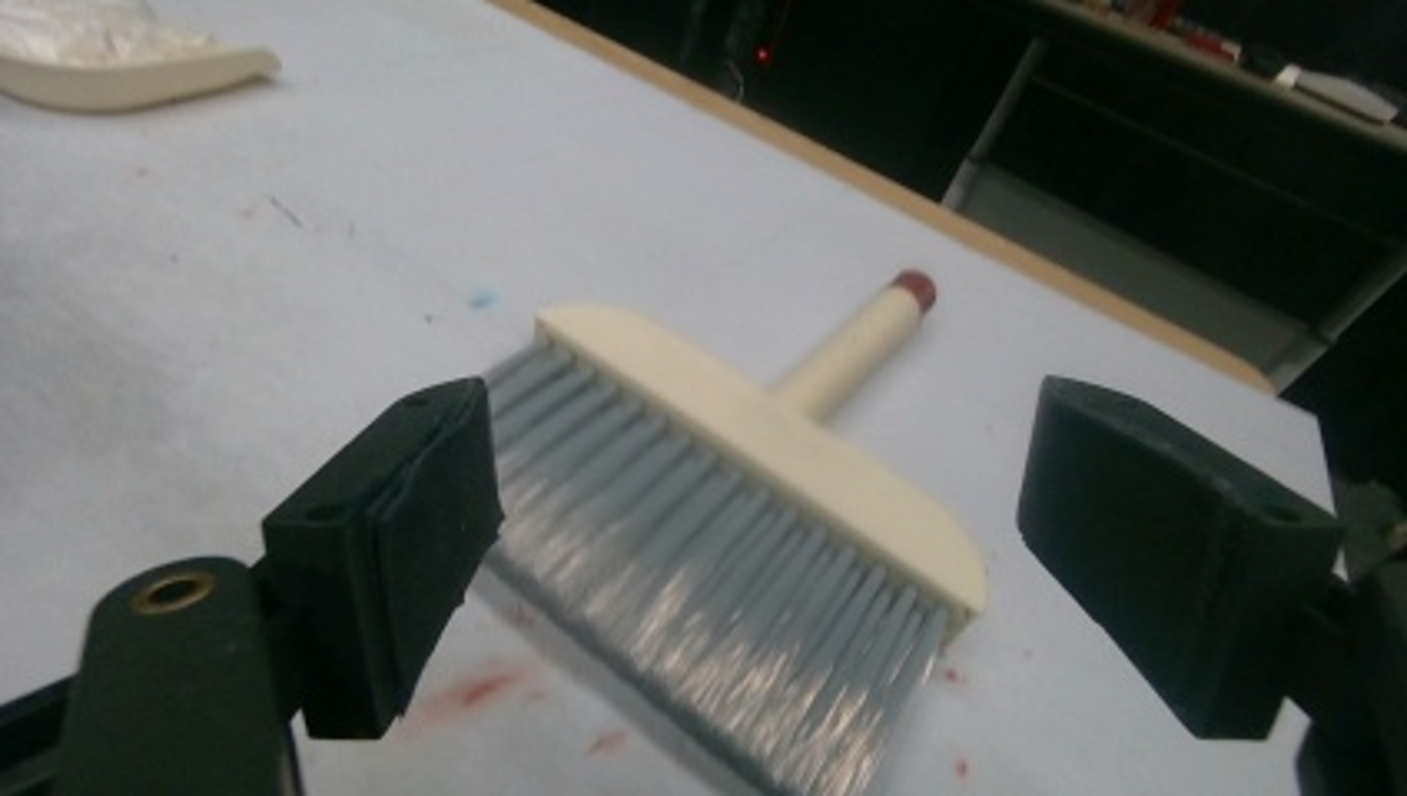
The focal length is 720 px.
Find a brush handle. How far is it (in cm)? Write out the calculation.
Pixel: (861, 343)
Edge pixels: (841, 326), (878, 364)
Size in pixels = √((878 - 841)² + (364 - 326)²) = 53 px
Real size ≈ 2.1 cm
Distance = focal length × real size / size in pixels = 720 × 2.1 / 53 = 28.5 cm
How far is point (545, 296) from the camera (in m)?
0.279
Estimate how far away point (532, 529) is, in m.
0.184
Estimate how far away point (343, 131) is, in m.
0.332
